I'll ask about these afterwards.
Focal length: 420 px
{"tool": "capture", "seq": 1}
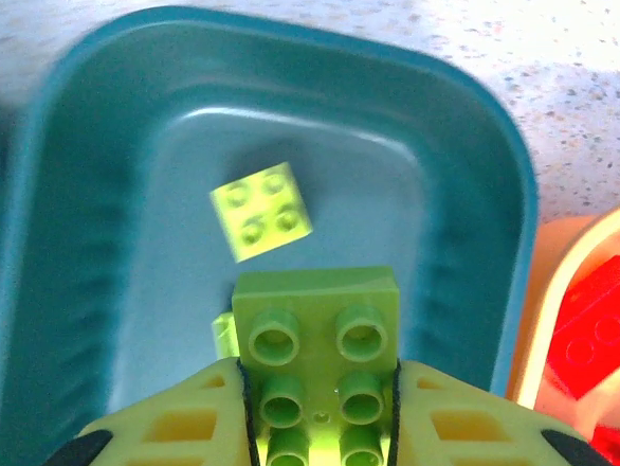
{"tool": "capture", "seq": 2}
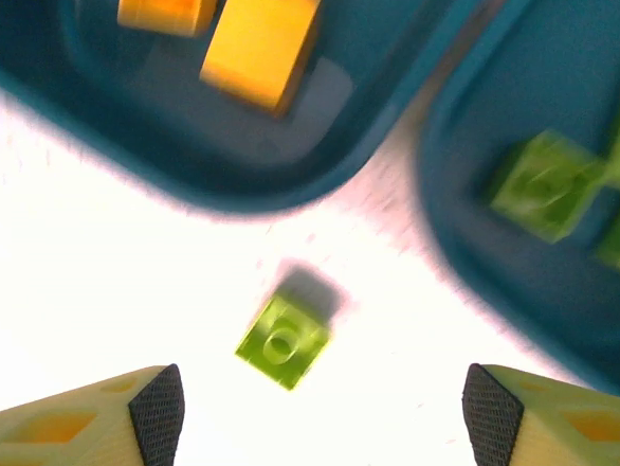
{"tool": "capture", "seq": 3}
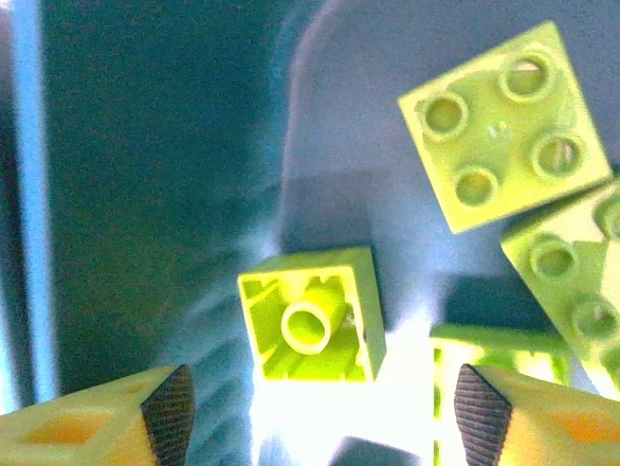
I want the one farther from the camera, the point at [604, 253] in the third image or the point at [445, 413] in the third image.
The point at [445, 413] in the third image.
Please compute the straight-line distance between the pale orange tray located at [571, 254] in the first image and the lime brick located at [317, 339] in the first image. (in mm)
103 millimetres.
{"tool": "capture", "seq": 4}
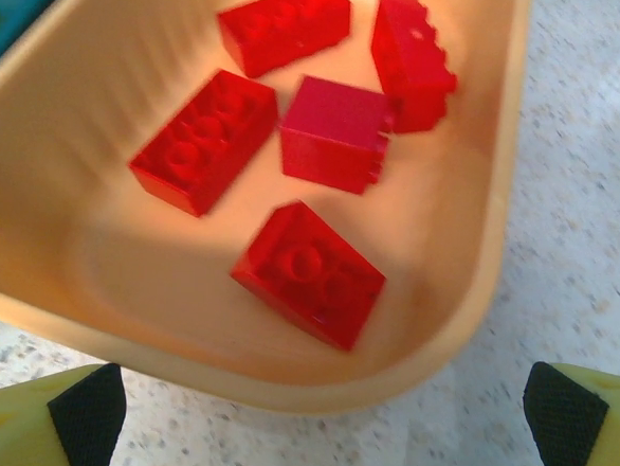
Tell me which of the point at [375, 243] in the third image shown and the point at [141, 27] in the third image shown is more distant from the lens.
The point at [375, 243] in the third image shown.
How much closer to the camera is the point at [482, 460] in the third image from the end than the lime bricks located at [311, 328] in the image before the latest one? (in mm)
28 millimetres.
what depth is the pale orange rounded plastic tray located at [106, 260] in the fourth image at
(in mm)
172 millimetres.
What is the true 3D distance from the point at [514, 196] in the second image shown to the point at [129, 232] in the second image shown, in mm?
171 millimetres.
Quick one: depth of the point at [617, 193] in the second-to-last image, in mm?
85 millimetres.
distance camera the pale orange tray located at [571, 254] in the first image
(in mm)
135 millimetres.
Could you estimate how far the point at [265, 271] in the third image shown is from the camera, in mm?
112 millimetres.
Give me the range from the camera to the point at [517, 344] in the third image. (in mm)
98 millimetres.
